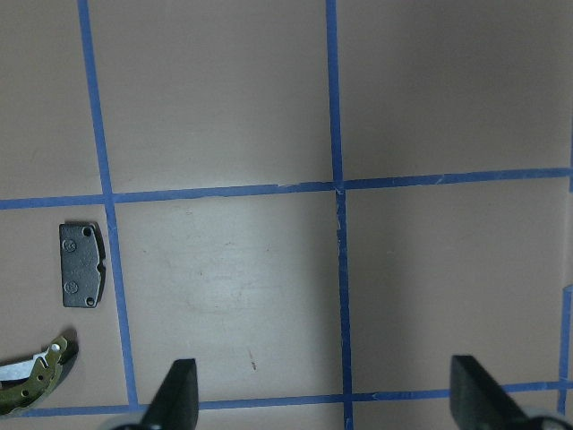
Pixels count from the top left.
spatial distance the point at 204,116 to the point at 475,246 (inches) = 12.3
camera range to the point at 75,221 (inches) = 17.1
viewer distance to the point at 204,116 (inches) = 16.4
d(the point at 75,221, the point at 26,357) (inches) = 6.6
true distance the point at 423,322 to the point at 454,273 (inches) = 2.5
the point at 423,322 depth (inches) = 17.7
measured depth of the point at 454,273 (inches) = 17.4
